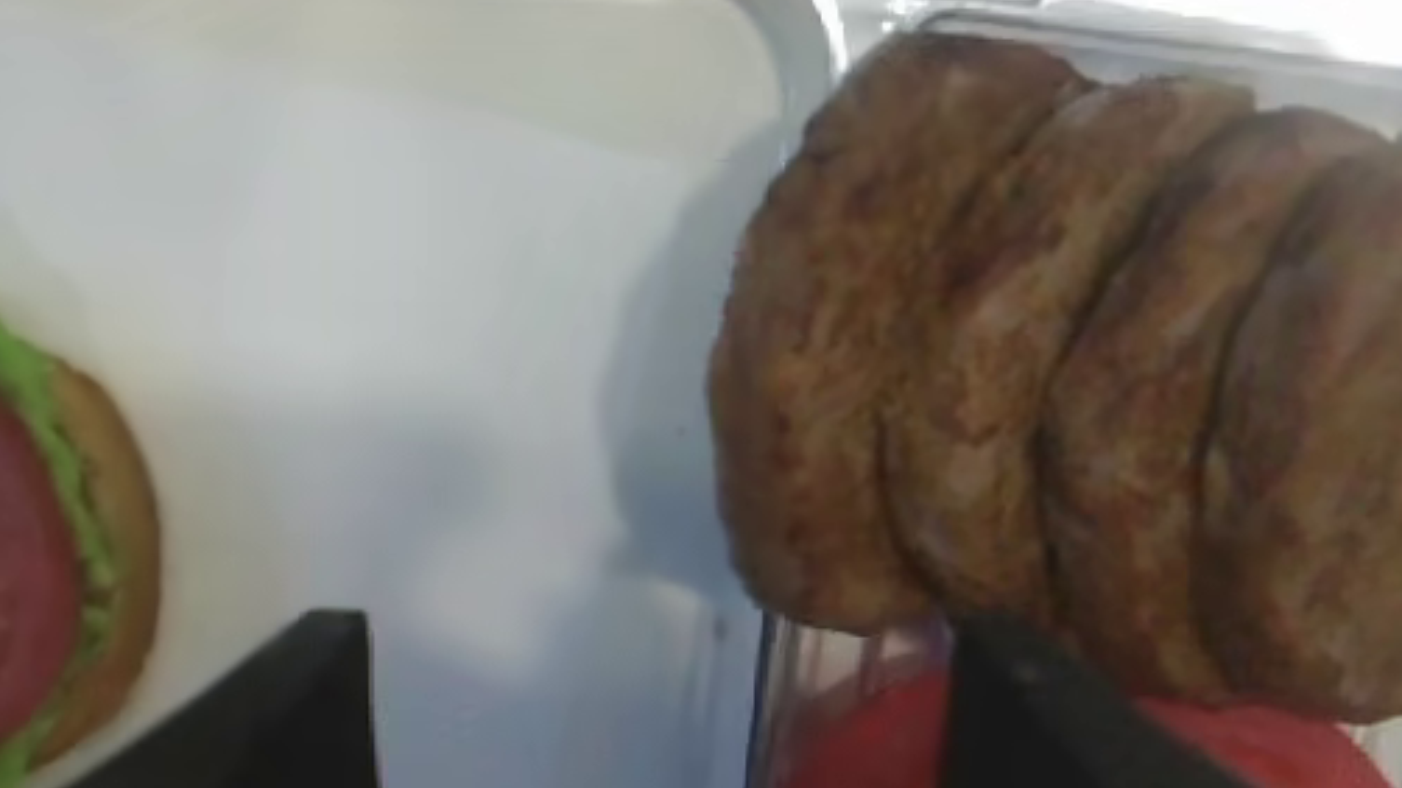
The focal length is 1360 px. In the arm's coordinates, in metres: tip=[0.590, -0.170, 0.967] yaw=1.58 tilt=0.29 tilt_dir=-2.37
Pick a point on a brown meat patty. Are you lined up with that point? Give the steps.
Brown meat patty: at (1051, 224)
Going straight down, the gripper lands at: (753, 541)
Offset right in the picture ≈ 0.037 m
Offset up in the picture ≈ 0.044 m
Picture right, in the arm's axes = (cos(yaw), sin(yaw)) = (cos(1.58), sin(1.58)) = (-0.009, 1.000)
Picture up, in the arm's axes = (-sin(yaw), cos(yaw)) = (-1.000, -0.009)
Move = offset right * picture right + offset up * picture up = 0.037 * (-0.009, 1.000) + 0.044 * (-1.000, -0.009) = (-0.044, 0.037) m
Goal = tip + move = (0.590, -0.170) + (-0.044, 0.037) = (0.546, -0.133) m
Distance to move = sqrt((-0.044)^2 + 0.037^2) = 0.057 m
Lined up (within 0.02 m)? 0.057 >= 0.02, so no
